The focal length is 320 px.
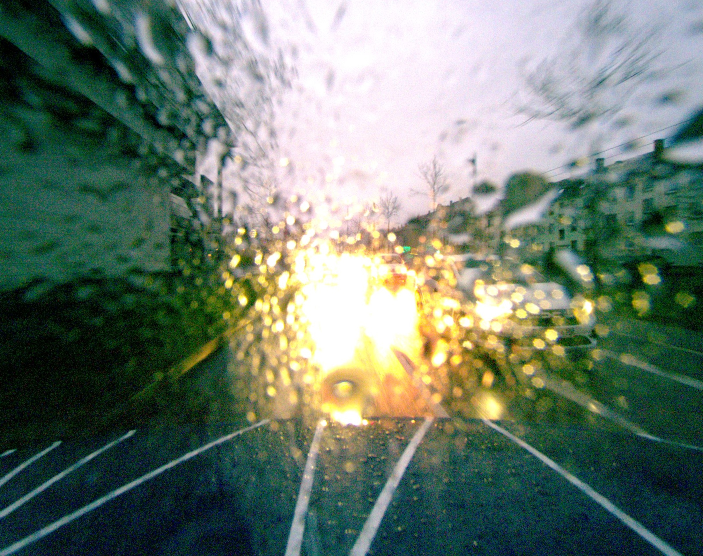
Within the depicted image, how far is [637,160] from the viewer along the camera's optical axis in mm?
46588

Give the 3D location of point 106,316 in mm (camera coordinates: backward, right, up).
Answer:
(-8064, -6662, -1035)

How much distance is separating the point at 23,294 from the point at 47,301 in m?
2.44

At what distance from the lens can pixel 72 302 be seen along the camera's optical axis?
10235mm

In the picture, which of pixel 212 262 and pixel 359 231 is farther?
pixel 359 231

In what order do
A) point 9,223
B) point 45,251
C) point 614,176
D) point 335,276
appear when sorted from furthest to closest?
point 614,176 → point 335,276 → point 45,251 → point 9,223

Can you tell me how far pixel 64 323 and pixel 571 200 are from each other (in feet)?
205

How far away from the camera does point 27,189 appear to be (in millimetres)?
11983

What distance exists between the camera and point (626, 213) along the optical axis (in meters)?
43.9

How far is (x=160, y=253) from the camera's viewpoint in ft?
77.1

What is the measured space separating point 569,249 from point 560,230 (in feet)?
11.9

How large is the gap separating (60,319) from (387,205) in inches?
1200

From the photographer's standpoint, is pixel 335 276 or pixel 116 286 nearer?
pixel 116 286

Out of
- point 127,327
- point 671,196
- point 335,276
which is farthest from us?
point 671,196

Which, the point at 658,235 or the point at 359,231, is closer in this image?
the point at 658,235

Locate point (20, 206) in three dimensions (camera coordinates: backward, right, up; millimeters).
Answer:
(-11695, -13685, 2918)

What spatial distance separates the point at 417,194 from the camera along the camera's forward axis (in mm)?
22368

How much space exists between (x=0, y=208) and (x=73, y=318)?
785 cm

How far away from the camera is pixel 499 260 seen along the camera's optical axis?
5423cm

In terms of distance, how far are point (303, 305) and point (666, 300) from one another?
10.8 metres

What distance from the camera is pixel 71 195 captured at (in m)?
14.4

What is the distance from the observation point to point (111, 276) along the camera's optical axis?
55.8ft

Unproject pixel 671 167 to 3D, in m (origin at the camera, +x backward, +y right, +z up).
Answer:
(-39.26, 36.15, 12.83)
